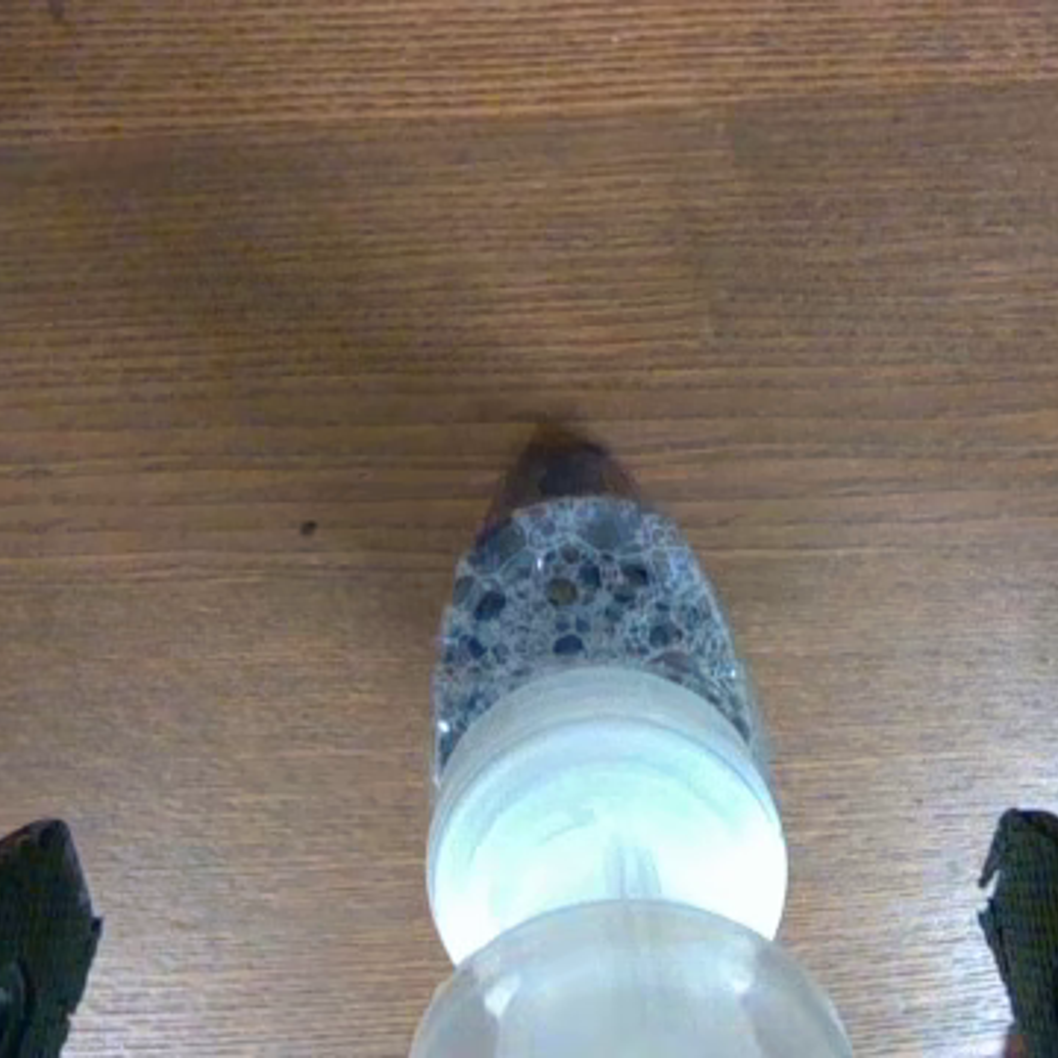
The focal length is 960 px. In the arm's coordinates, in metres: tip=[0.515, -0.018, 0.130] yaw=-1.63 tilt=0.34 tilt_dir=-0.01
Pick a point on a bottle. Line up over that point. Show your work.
Bottle: pixel (609, 850)
Spot straight below the gripper: (541, 867)
Offset right in the image ≈ 0.007 m
Offset up in the image ≈ 0.002 m
Image right, in the arm's axes = (cos(yaw), sin(yaw)) = (cos(-1.63), sin(-1.63)) = (-0.059, -0.998)
Image up, in the arm's axes = (-sin(yaw), cos(yaw)) = (0.998, -0.059)
Move = offset right * image right + offset up * image up = 0.007 * (-0.059, -0.998) + 0.002 * (0.998, -0.059) = (0.002, -0.007) m
New position = tip + move = (0.515, -0.018) + (0.002, -0.007) = (0.517, -0.025) m
Distance to move = sqrt(0.002^2 + (-0.007)^2) = 0.007 m
Already lined up (within 0.02 m)? 0.007 < 0.02, so yes
